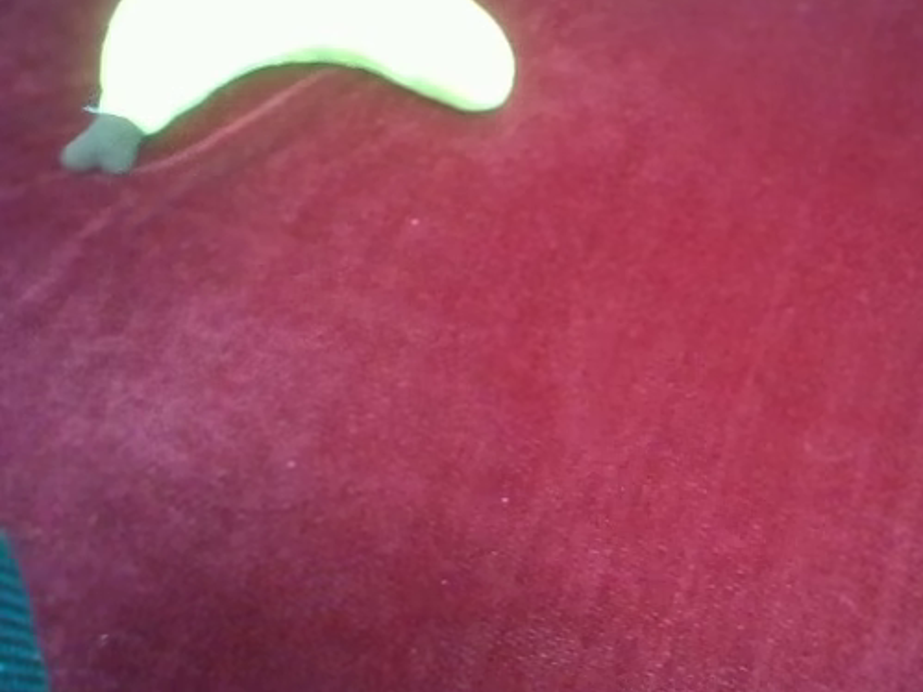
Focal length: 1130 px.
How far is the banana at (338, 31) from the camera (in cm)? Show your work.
True span: about 16.0 cm
Edges: (99, 72), (480, 7)
Apparent span = sqrt((480 - 99)^2 + (72 - 7)^2) = 387 px
Depth = focal length * true span / apparent span = 1130 * 16.0 / 387 = 46.7 cm
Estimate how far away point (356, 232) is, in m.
0.446
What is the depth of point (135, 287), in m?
0.436
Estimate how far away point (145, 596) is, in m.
0.369
